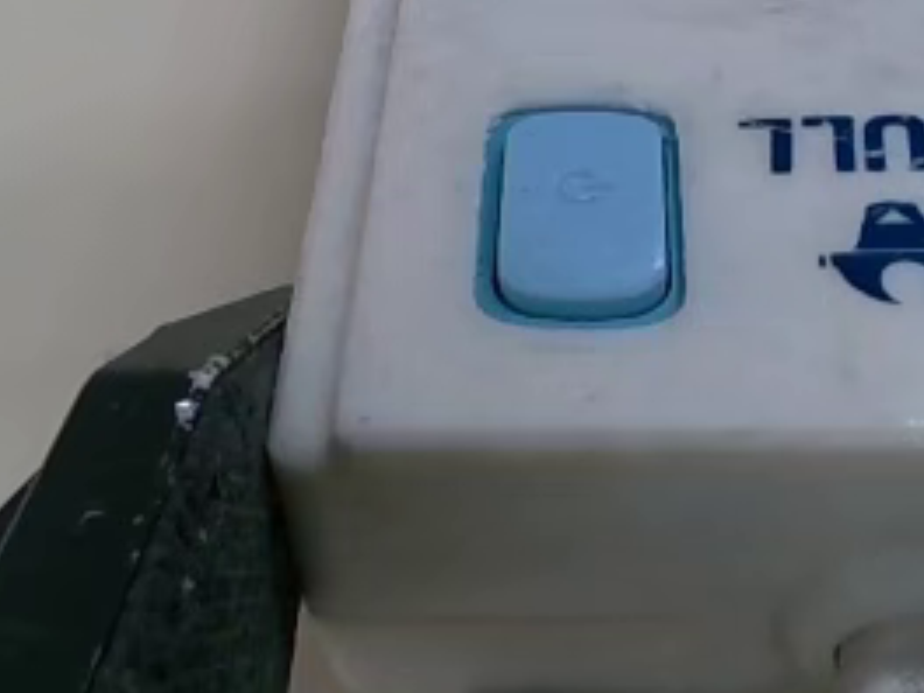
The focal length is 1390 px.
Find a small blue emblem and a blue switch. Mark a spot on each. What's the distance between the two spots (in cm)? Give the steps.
Small blue emblem: at (897, 246), depth ≈ 8.6 cm
Blue switch: at (579, 211), depth ≈ 8.7 cm
Difference in the image plane ≈ 2.0 cm
Depth difference = 8.7 - 8.6 = 0.1 cm
Total distance = sqrt(difference in the image plane^2 + depth difference^2) = sqrt(2.0^2 + 0.1^2) = 2.0 cm
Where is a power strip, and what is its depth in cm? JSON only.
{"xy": [736, 47], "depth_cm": 10.0}
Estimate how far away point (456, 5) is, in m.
0.10
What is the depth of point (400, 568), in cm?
8.3
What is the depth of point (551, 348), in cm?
8.1
